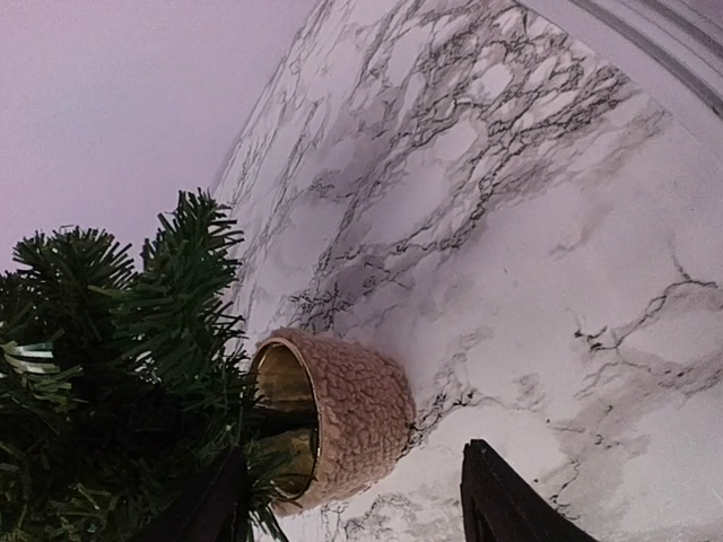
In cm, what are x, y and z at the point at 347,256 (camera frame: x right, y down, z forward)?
(-0.3, -0.8, 29.2)

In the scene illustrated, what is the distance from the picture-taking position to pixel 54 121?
440mm

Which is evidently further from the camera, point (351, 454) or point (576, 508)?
point (351, 454)

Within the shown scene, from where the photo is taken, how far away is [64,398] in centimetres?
13.1

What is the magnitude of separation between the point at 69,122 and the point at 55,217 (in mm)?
219

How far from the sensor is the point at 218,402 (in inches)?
6.34

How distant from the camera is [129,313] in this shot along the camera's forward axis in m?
0.15

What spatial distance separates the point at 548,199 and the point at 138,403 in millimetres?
209

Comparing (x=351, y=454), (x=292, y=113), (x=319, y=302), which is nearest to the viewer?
(x=351, y=454)

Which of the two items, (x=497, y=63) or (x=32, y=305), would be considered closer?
(x=32, y=305)

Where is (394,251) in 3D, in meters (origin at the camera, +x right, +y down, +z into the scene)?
(0.028, -0.011, 0.249)

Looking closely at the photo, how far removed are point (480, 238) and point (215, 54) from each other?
1.491 ft

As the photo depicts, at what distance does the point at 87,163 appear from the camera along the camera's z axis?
52.0cm

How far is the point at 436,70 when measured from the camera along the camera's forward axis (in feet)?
0.78

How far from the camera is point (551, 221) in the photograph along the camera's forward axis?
16.4 centimetres

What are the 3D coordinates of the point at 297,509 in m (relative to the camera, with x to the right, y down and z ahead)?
(-0.029, 0.131, 0.182)

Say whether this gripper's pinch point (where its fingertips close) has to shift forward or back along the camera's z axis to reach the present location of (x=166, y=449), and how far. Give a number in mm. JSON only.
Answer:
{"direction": "forward", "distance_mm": 53}

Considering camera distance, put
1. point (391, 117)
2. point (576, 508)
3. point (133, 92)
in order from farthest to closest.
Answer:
point (133, 92) > point (391, 117) > point (576, 508)

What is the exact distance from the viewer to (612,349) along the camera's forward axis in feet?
0.43

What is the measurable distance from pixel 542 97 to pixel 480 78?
0.05 m

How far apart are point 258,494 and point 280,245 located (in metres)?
0.27

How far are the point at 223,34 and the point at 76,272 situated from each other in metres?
0.42

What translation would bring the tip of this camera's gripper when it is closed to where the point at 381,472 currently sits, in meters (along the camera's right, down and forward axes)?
(0.017, 0.070, 0.117)

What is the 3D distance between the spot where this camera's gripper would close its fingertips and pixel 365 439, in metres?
0.10

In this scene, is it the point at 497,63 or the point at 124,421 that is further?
the point at 497,63

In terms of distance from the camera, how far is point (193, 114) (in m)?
0.52

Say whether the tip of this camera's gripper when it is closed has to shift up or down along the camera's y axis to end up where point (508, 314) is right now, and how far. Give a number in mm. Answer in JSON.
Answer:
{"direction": "up", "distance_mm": 29}
